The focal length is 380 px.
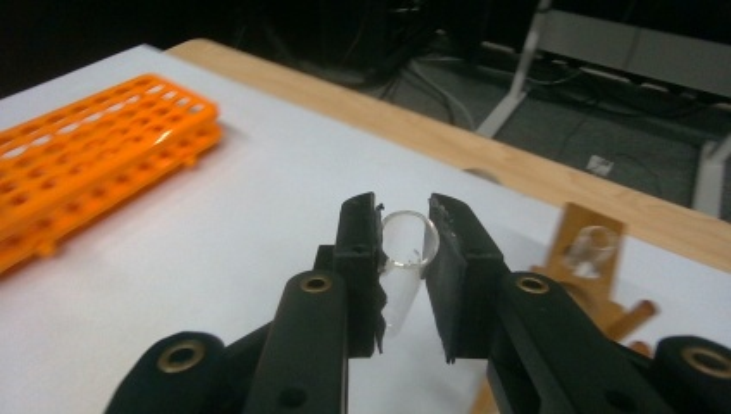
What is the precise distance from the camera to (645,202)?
385 millimetres

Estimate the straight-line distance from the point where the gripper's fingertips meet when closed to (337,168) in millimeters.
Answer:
279

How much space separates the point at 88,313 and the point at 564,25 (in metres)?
1.652

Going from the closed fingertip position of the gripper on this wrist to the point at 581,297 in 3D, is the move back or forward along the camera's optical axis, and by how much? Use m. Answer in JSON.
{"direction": "forward", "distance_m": 0.077}

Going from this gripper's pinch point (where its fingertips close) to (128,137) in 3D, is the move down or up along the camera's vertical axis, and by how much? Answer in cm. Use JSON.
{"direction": "up", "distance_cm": 7.2}

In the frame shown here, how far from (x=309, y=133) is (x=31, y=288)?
280 mm

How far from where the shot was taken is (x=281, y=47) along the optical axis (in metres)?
1.567

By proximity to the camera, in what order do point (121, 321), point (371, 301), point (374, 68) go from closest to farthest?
point (371, 301), point (121, 321), point (374, 68)

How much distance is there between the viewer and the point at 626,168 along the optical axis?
1369 mm

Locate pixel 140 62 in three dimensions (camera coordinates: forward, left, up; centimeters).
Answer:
(53.6, 32.3, 20.9)

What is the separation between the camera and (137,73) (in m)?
0.515

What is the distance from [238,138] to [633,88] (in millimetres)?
1976

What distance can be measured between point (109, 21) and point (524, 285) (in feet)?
4.438

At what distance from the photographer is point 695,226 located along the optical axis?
1.190 feet

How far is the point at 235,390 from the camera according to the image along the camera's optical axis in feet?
0.200

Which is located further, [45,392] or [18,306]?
[18,306]

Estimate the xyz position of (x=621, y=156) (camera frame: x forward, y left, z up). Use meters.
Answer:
(1.414, -0.981, 0.196)

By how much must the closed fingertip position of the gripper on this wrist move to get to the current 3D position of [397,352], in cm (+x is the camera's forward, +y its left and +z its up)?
(14.3, -1.4, -9.1)

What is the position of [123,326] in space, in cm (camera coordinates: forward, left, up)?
(26.4, 17.1, -8.5)

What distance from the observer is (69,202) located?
1.017 ft

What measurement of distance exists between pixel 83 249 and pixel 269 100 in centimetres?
26.2

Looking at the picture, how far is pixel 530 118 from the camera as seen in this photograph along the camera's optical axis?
1574 millimetres

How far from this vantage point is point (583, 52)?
1.413m

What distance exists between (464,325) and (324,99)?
0.476 metres

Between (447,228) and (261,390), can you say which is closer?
(261,390)

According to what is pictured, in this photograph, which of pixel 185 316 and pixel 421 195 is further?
pixel 421 195

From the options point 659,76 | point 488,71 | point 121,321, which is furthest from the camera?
point 488,71
